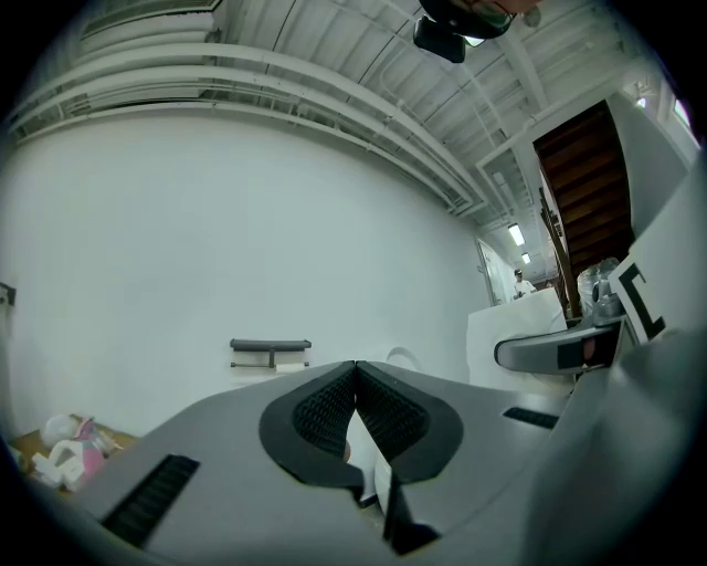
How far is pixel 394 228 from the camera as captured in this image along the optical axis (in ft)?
4.14

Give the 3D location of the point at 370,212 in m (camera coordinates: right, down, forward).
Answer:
(0.126, -0.497, 1.161)

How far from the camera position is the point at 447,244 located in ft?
5.66

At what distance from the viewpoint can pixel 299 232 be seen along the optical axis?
0.83m

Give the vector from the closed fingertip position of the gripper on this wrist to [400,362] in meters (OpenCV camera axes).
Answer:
(0.272, 0.429, 0.804)

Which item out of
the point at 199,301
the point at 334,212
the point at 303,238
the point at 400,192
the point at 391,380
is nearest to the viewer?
the point at 391,380

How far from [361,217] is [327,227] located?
11.70 inches

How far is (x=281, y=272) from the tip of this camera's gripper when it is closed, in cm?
70.3

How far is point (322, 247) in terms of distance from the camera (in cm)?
87.1

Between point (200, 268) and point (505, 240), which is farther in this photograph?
point (505, 240)

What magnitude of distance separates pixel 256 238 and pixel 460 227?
2581 millimetres

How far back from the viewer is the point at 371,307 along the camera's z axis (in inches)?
36.57

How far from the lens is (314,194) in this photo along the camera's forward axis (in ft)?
3.10

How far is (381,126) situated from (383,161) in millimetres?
529

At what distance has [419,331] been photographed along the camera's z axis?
1.08m

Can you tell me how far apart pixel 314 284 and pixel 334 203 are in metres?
0.56

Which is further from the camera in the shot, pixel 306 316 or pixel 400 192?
pixel 400 192

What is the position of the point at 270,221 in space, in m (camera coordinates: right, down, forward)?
(-0.413, -0.295, 0.755)

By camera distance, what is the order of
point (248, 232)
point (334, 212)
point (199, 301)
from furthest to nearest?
point (334, 212)
point (248, 232)
point (199, 301)

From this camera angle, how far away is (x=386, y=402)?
0.252 feet

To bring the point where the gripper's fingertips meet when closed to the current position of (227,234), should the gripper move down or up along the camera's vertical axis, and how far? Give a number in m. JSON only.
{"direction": "up", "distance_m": 0.260}

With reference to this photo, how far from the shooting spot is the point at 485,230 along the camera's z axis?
270.9 cm

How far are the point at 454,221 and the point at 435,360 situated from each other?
1.94 metres

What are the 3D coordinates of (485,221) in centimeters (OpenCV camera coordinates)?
(255.6, -114.8, 263.3)

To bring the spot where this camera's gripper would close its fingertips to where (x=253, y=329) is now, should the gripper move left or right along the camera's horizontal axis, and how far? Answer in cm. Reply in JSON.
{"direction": "left", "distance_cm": 40.8}

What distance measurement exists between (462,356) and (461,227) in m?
1.86

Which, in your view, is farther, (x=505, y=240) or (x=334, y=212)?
(x=505, y=240)
